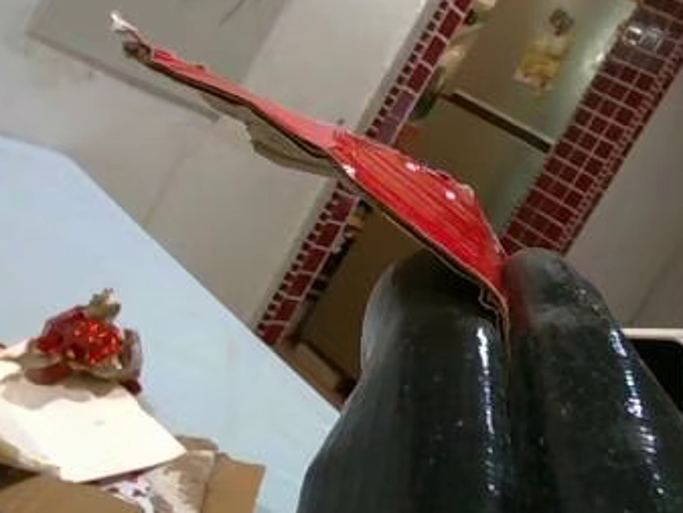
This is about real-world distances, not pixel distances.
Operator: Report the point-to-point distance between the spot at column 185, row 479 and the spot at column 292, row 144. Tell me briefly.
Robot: Best guess: 15.9 inches.
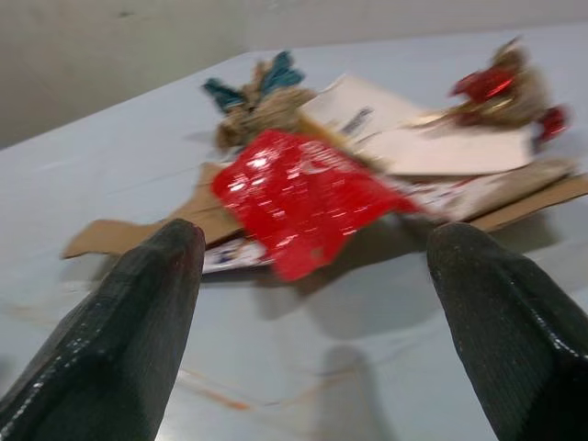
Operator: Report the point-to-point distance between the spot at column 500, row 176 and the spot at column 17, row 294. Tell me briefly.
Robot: Best guess: 10.9 inches.
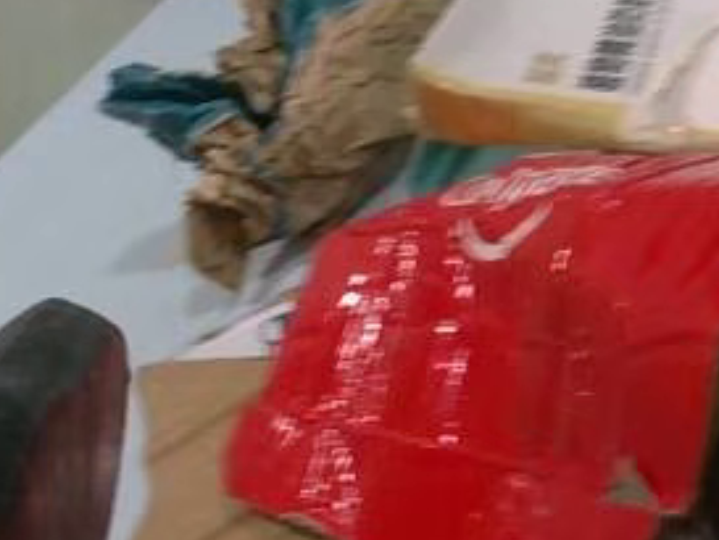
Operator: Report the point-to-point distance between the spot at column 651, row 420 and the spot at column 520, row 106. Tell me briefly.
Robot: Best guess: 4.2 inches.
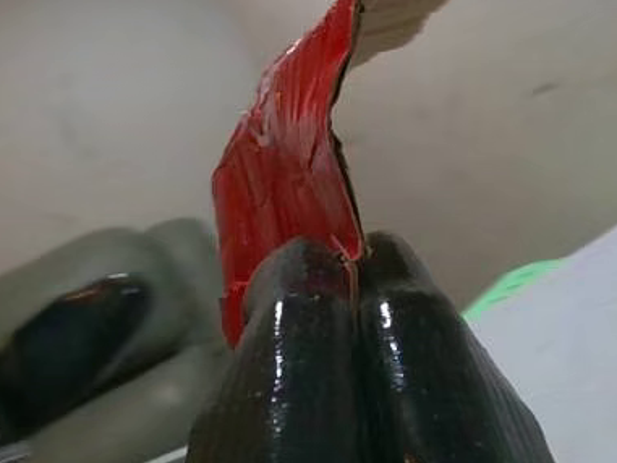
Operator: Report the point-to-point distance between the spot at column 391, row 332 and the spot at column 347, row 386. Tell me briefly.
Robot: Best guess: 0.3 inches.
